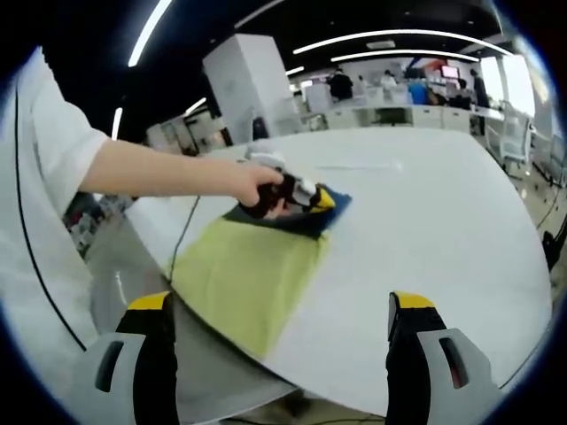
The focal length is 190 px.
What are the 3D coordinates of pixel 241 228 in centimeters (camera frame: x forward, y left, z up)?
(46.8, 9.8, -4.0)

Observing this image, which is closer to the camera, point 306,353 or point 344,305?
point 306,353

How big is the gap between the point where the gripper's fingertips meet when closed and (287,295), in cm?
15.9

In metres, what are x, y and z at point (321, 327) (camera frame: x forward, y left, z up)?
(0.213, -0.054, -0.152)

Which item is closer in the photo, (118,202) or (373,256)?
(373,256)

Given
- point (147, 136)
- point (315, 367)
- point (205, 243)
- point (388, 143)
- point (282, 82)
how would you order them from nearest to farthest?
point (315, 367) → point (205, 243) → point (388, 143) → point (282, 82) → point (147, 136)

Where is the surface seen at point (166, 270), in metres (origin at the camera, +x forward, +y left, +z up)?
(0.413, 0.300, -0.151)

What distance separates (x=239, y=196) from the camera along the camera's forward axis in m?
0.271

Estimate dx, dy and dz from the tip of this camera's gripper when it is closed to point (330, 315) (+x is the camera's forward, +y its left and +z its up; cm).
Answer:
(9.6, -5.6, -8.4)

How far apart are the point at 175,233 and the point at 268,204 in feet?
1.436

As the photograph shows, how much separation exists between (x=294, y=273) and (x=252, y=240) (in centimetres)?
14.7

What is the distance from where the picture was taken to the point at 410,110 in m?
1.655

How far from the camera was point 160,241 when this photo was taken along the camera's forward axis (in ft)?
1.856

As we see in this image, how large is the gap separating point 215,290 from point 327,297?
0.672ft

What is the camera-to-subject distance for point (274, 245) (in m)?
0.377

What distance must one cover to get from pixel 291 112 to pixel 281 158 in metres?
2.685

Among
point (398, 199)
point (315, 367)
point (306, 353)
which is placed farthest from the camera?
point (398, 199)

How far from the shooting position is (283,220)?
43.7 centimetres

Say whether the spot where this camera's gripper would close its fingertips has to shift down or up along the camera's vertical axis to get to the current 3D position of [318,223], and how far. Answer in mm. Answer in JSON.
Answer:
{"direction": "up", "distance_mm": 34}

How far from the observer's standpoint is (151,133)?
558.2 centimetres

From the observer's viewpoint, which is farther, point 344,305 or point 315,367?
point 344,305

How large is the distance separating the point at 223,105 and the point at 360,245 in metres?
3.683

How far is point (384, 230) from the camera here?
315mm

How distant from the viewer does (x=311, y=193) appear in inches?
12.98

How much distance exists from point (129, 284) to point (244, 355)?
45.0cm

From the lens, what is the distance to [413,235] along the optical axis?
27.7cm

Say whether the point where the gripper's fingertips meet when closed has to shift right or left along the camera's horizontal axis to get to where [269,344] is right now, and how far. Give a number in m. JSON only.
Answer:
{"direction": "left", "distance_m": 0.025}
